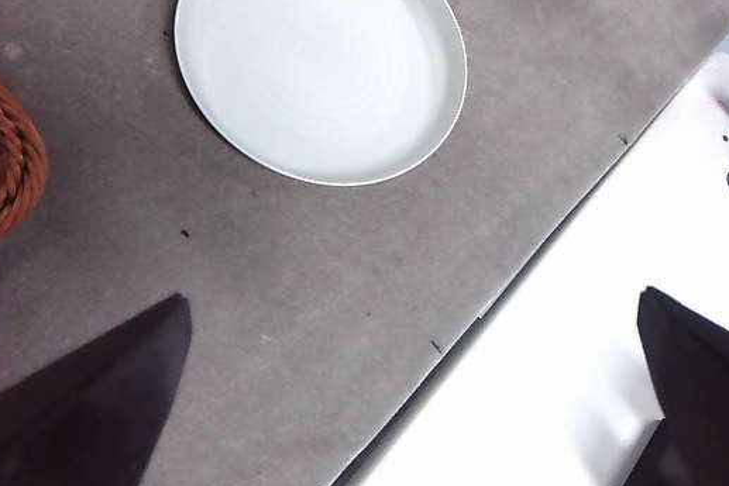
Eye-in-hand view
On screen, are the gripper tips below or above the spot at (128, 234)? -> below
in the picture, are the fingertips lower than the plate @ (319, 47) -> yes
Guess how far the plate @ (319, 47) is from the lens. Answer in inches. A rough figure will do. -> 16 inches
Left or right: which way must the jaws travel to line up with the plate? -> left
